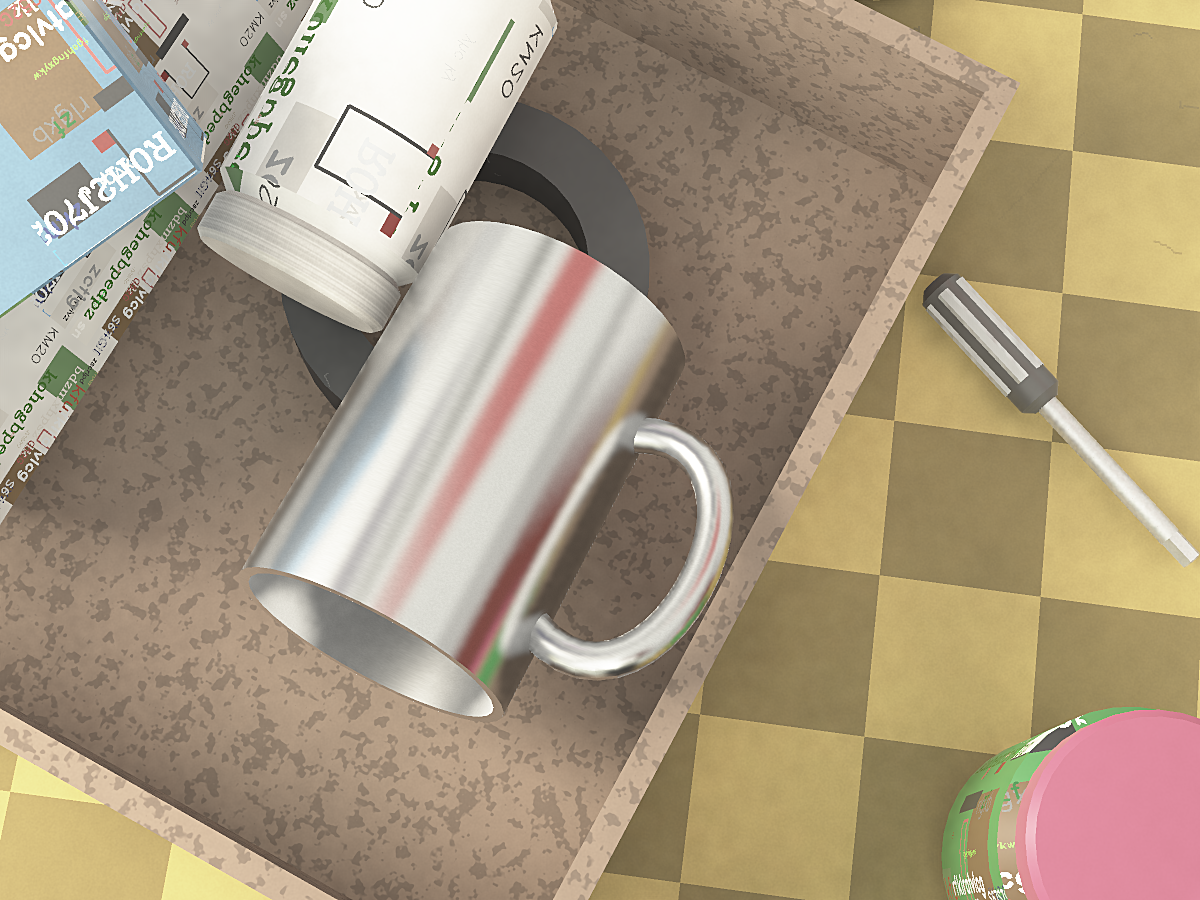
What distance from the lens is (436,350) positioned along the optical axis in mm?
489

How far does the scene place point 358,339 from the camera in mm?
572

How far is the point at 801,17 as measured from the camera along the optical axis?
55.9 centimetres

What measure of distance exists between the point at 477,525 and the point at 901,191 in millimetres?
218

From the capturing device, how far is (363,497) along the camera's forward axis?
18.55 inches

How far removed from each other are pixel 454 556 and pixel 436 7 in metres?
0.16

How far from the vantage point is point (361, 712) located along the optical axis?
567 mm

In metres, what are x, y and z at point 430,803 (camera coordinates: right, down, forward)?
(-0.050, 0.105, 0.560)

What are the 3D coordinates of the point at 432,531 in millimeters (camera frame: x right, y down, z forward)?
(-41, 20, 467)

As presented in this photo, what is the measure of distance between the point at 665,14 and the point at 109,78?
20.4cm

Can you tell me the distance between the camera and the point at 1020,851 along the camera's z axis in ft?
1.56

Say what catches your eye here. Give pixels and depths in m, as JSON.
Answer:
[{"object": "mug", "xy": [487, 479], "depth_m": 0.474}]

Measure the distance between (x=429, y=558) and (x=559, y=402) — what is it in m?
0.05

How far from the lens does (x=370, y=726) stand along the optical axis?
566 mm

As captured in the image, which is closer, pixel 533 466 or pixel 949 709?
pixel 533 466

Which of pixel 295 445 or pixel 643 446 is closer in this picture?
pixel 643 446

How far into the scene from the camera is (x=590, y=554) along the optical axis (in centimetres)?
58.1

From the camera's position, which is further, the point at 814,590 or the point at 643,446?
the point at 814,590
